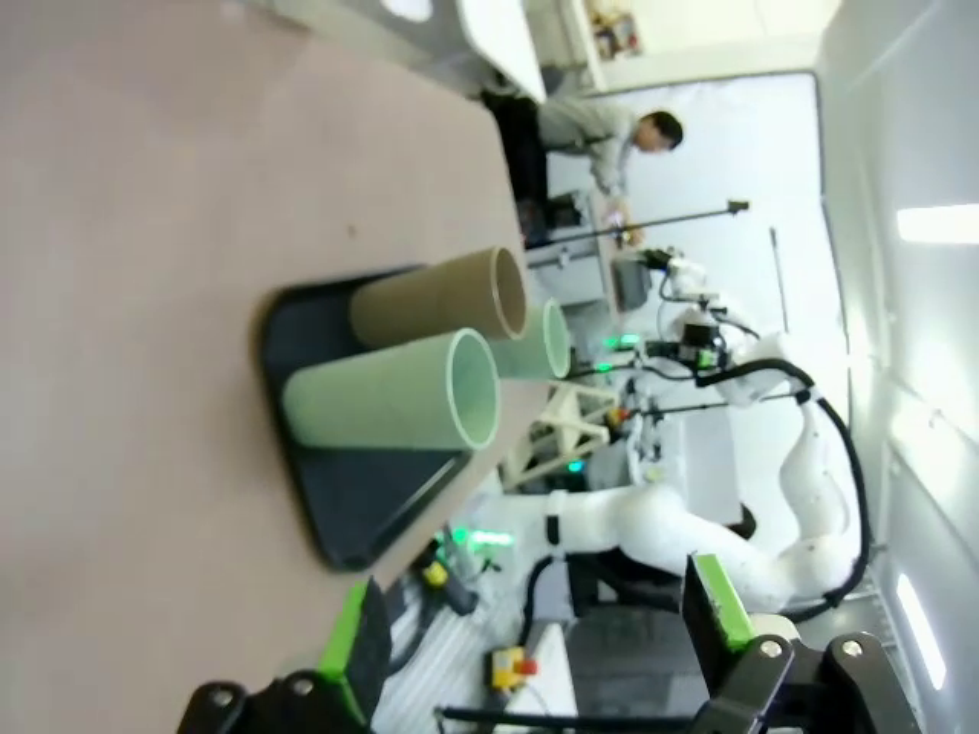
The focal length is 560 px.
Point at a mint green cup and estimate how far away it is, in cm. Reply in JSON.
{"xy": [426, 393], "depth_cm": 32.8}
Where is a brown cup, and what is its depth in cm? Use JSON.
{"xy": [474, 291], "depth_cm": 38.9}
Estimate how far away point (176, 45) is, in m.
0.31
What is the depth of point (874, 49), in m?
2.10
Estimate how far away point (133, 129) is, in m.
0.28
